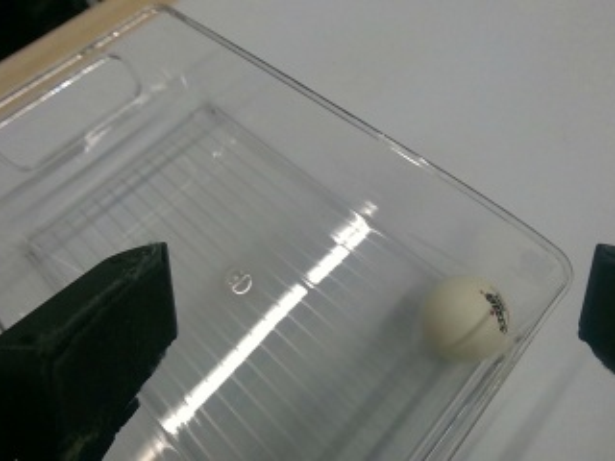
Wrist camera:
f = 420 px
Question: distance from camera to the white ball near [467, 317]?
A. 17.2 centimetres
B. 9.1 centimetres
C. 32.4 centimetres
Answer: A

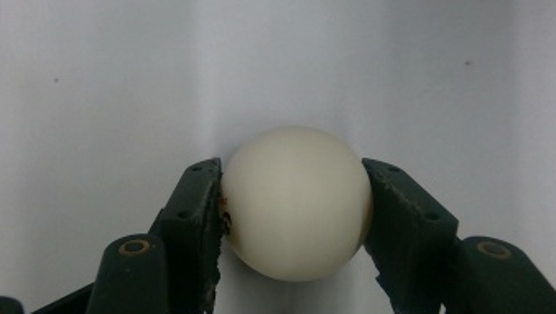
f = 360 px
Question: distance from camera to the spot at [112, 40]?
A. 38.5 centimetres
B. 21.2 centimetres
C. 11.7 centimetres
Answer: C

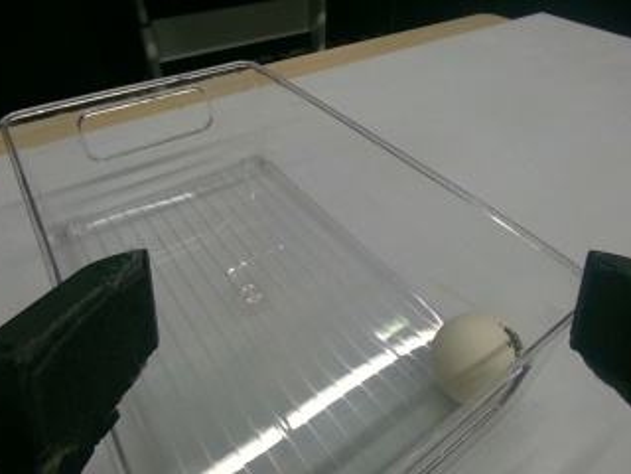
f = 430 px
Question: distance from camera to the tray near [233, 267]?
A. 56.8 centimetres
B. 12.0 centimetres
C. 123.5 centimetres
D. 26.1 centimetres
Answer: D

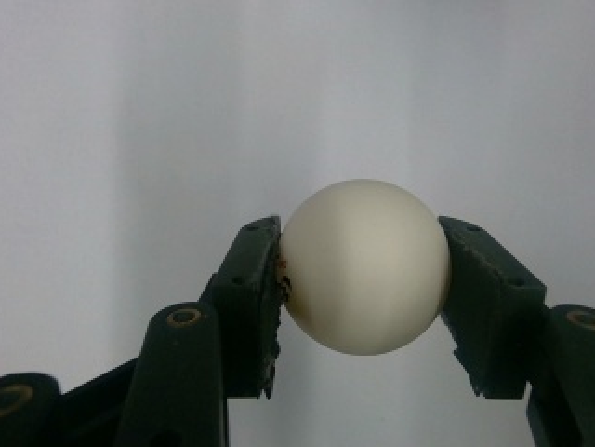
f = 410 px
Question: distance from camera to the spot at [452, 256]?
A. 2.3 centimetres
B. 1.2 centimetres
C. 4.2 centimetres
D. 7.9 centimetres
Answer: D

